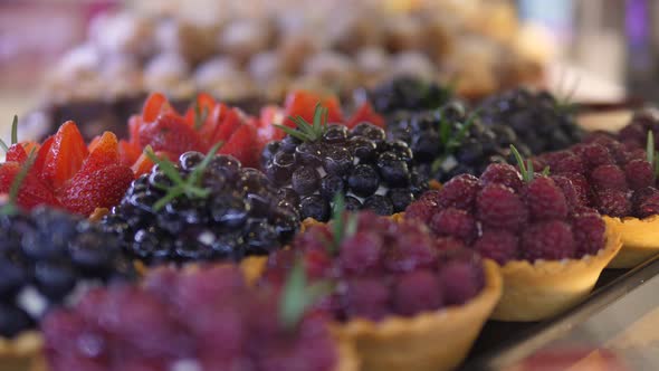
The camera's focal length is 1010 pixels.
Q: Camera distance of the strawberry slice at pixel <96, 189>?
A: 463 mm
Q: Camera distance of the point at <145, 236>?
A: 415 mm
Q: Camera distance of the raspberry at pixel <500, 208>?
A: 422 mm
Q: Camera distance of the point at <424, 129>?
A: 551 mm
Q: Camera distance of the fruit tart at pixel <523, 236>?
A: 431 mm
Q: Camera distance of the green herb garnish at pixel <179, 181>?
A: 402 mm
Q: For this image, determine the depth of the point at <219, 291>.
A: 335 mm
Q: Need depth of the point at <194, 187> from the camera.
A: 405 mm
